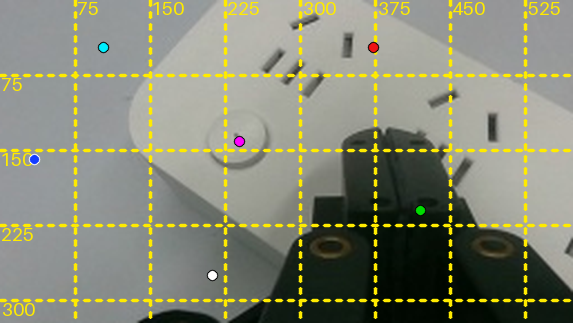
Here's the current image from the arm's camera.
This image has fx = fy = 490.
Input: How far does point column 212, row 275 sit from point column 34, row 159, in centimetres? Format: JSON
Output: {"result_cm": 7.0}
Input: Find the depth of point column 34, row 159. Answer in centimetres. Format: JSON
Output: {"result_cm": 16.2}
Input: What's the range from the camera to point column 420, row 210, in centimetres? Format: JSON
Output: {"result_cm": 7.6}
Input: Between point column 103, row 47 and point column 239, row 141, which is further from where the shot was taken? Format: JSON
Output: {"result": "point column 103, row 47"}
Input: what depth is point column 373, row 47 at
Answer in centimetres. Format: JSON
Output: {"result_cm": 12.4}
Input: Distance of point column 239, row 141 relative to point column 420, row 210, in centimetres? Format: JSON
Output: {"result_cm": 5.4}
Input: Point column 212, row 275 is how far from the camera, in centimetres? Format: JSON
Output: {"result_cm": 13.8}
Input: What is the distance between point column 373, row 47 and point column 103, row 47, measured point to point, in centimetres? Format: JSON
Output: {"result_cm": 9.8}
